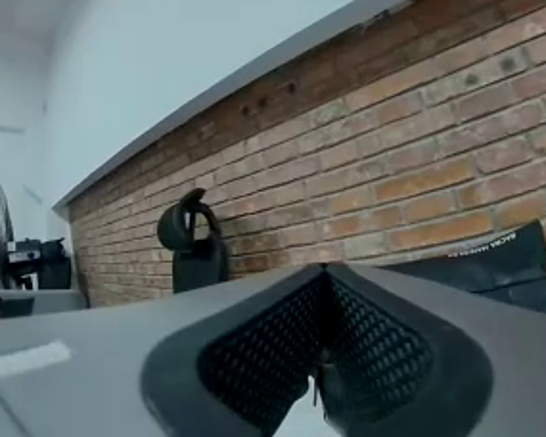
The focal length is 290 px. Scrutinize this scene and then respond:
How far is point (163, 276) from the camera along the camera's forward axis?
132.8cm

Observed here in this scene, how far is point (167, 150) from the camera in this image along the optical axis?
46.80 inches

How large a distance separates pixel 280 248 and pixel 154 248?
0.741m

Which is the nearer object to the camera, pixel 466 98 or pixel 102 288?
pixel 466 98

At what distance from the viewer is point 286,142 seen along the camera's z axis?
2.599 ft

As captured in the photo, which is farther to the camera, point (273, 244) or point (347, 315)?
point (273, 244)

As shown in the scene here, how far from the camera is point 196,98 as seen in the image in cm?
82.7

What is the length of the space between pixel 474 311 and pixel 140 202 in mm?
1491

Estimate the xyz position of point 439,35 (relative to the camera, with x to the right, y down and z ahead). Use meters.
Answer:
(0.363, -0.386, 0.471)

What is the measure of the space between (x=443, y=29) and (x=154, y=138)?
1.082 meters

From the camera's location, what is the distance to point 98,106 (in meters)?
1.329

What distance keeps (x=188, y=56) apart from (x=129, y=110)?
0.434 m

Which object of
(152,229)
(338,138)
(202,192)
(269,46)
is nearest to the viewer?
(269,46)

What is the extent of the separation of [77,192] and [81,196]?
0.247 m

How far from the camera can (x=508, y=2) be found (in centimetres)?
35.5

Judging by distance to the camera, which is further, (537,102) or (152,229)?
(152,229)

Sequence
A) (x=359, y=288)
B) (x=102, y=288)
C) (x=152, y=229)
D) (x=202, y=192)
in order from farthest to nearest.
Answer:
(x=102, y=288), (x=152, y=229), (x=202, y=192), (x=359, y=288)

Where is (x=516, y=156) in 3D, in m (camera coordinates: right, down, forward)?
(0.474, -0.092, 0.437)

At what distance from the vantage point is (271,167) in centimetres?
84.1

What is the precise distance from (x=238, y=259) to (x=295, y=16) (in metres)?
0.750

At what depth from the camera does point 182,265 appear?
3.266 feet

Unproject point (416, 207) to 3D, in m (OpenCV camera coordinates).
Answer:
(0.312, -0.010, 0.594)

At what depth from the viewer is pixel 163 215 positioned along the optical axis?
0.894 m
